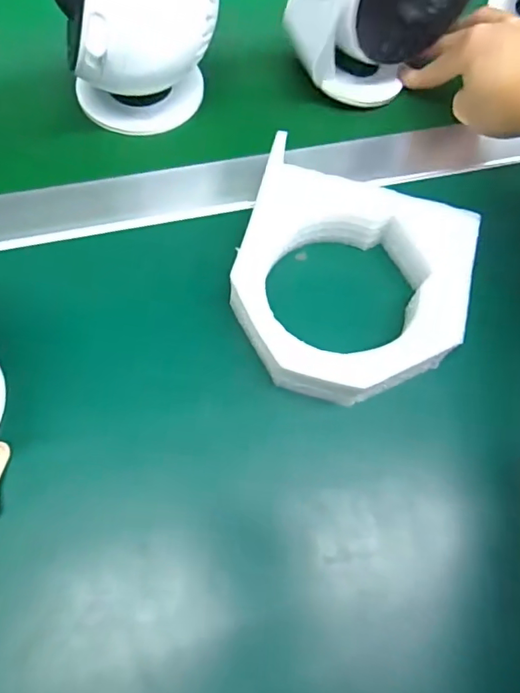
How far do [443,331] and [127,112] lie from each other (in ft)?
0.826

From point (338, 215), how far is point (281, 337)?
88 millimetres

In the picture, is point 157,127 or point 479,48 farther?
point 157,127

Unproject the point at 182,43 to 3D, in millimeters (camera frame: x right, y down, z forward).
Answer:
(-44, -173, 303)

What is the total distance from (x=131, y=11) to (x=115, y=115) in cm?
8.3

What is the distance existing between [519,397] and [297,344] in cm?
16.3

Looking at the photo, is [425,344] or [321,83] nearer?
[425,344]

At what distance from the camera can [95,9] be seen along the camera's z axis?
270mm

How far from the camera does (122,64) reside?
0.294 m

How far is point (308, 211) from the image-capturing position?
0.976ft

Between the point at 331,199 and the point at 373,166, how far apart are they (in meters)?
0.107

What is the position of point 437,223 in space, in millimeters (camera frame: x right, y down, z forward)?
(99, -68, 292)

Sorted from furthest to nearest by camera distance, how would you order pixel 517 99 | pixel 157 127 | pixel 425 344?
1. pixel 157 127
2. pixel 517 99
3. pixel 425 344

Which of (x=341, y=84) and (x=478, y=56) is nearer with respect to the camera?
(x=478, y=56)

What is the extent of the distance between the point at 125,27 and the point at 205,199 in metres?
0.105

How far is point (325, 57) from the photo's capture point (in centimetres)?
33.4

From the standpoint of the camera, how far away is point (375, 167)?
1.272 feet

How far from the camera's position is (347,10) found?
0.991ft

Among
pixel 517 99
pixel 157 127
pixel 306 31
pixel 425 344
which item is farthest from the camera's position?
pixel 157 127

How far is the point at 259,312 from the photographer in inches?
10.52

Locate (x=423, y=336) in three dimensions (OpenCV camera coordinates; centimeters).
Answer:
(8.3, -0.5, 26.5)

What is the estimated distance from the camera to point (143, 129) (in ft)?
1.172

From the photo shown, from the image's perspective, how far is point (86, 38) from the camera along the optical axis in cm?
27.9
